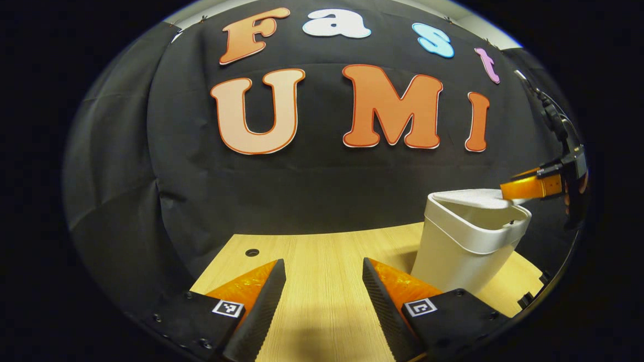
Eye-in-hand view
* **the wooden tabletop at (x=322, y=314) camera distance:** 11.3 inches
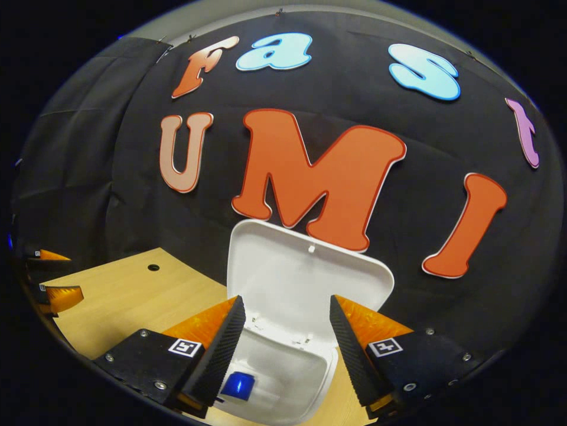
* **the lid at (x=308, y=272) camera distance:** 7.3 inches
